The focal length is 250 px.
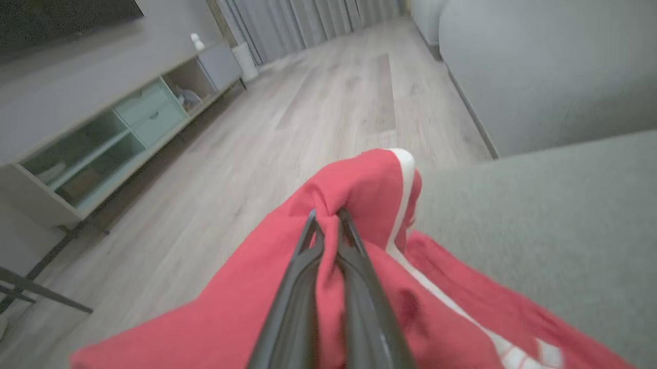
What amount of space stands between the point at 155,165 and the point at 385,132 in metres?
1.690

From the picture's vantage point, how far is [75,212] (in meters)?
1.123

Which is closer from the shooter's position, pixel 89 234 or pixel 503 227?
pixel 503 227

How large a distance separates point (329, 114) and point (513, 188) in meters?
1.286

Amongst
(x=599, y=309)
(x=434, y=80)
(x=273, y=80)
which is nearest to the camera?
(x=599, y=309)

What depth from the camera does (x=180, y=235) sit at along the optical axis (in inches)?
41.26

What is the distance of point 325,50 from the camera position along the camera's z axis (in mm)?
2686

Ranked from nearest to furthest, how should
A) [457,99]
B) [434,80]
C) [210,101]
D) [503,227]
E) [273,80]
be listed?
[503,227]
[457,99]
[434,80]
[210,101]
[273,80]

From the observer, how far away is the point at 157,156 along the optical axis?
1960 millimetres

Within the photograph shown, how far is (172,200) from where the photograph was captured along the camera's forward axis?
131.0 cm

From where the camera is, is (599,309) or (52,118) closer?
(599,309)

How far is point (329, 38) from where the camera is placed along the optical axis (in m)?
3.055

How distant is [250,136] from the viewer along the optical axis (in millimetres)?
1594

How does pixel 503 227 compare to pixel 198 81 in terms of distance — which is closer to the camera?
pixel 503 227

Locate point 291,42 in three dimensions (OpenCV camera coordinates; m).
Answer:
(-0.475, -1.943, 3.135)

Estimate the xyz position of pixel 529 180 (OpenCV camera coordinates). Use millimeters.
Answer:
(200, -16, 245)

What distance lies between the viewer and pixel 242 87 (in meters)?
2.691

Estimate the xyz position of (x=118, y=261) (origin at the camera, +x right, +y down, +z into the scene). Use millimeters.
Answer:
(-918, 287, 1065)

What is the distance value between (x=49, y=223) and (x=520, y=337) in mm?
1899

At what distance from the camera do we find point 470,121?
95.1 centimetres

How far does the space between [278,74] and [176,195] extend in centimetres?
177.8

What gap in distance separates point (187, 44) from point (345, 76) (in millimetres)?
1638

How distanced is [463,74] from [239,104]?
1.900m
